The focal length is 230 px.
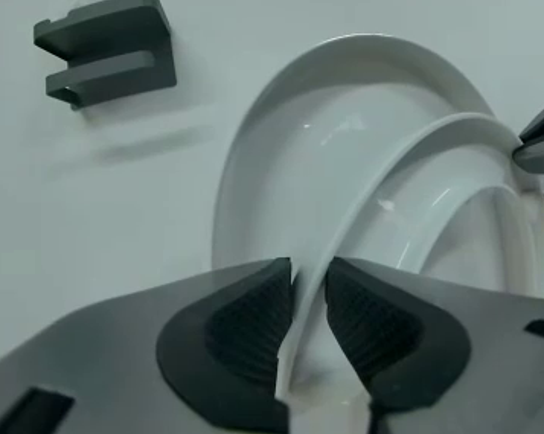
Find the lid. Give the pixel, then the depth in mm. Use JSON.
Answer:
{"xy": [323, 92], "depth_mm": 168}

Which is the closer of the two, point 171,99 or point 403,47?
point 403,47

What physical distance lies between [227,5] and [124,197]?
334 millimetres

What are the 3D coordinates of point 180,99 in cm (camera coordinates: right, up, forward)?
(-13.8, 16.1, 29.5)

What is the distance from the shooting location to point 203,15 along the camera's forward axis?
0.26 metres

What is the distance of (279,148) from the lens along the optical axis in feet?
0.55

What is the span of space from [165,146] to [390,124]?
0.30m

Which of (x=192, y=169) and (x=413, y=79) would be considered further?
(x=192, y=169)

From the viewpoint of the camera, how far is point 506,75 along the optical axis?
1.282 ft

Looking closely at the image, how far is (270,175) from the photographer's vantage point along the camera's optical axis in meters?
0.17

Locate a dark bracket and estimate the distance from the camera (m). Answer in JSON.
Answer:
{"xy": [108, 49], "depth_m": 0.236}

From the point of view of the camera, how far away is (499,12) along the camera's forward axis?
0.32 meters

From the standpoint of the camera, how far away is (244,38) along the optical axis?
0.28 meters

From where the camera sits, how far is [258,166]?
0.540ft

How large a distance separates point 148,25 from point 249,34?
0.15 metres

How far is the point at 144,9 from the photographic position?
0.18 metres

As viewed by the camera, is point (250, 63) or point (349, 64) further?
point (250, 63)

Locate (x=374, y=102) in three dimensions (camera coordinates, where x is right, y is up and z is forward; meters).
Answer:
(0.094, 0.103, 0.179)

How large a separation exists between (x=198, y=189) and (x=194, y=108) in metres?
0.12
